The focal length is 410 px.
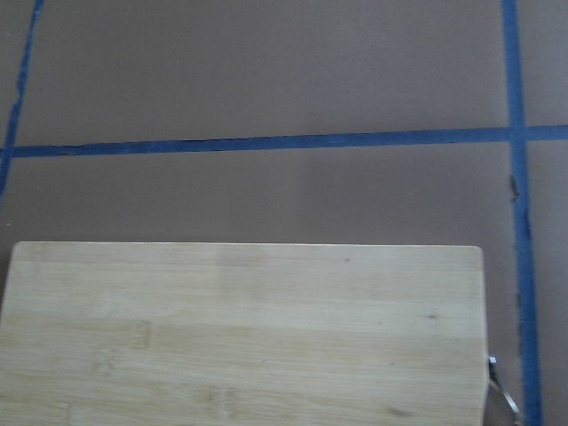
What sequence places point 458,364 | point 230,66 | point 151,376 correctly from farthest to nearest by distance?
point 230,66
point 151,376
point 458,364

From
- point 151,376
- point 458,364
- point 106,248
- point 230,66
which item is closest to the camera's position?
point 458,364

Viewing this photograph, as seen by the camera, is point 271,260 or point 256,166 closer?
point 271,260

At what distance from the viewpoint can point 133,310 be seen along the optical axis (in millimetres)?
290

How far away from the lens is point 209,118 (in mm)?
330

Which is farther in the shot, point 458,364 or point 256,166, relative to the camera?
point 256,166

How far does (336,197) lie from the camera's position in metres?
0.295

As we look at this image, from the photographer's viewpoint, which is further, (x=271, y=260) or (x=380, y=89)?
(x=380, y=89)

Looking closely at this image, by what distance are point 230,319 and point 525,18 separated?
0.304 m

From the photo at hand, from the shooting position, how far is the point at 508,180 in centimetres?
27.6

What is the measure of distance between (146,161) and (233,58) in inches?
4.37

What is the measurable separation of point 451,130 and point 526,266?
104 millimetres

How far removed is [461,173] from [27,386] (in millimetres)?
340

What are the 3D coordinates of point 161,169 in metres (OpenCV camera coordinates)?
(-0.099, -0.033, 0.327)

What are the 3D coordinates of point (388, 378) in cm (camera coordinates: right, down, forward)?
(6.3, 10.2, 25.1)

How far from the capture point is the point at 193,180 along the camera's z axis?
0.320 meters

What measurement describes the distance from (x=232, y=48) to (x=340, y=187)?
0.497ft

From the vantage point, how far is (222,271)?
0.286 metres

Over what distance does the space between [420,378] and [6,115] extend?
40.0cm

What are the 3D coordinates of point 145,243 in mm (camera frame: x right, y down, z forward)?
(-103, 24, 302)

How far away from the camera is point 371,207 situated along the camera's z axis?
0.289 metres

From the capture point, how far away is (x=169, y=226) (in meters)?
0.314

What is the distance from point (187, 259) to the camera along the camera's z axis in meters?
0.293
